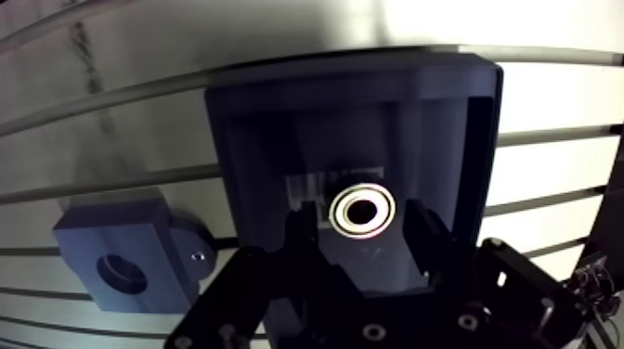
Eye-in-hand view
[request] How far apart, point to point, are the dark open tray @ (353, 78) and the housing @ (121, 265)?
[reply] 177 mm
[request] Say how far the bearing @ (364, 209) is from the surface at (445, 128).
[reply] 59 mm
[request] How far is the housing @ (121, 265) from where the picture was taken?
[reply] 201 mm
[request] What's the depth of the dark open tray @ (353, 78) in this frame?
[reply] 132 mm
